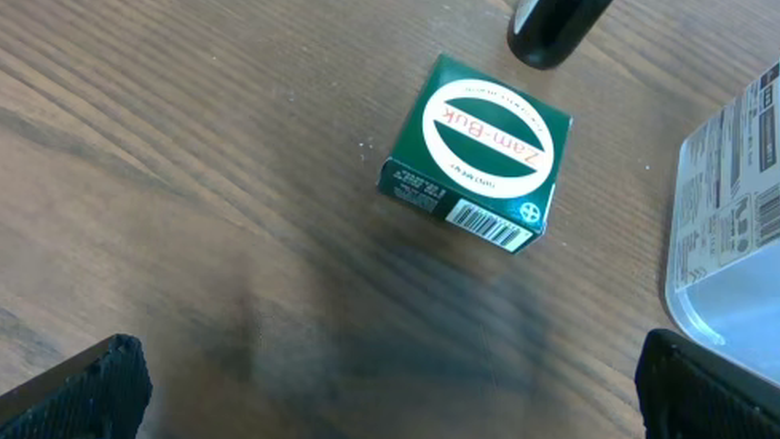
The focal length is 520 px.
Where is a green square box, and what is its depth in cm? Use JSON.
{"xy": [469, 168], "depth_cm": 19.8}
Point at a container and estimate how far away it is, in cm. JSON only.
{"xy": [776, 281], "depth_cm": 16.1}
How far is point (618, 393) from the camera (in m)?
0.195
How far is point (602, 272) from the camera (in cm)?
21.9
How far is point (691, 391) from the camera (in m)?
0.079
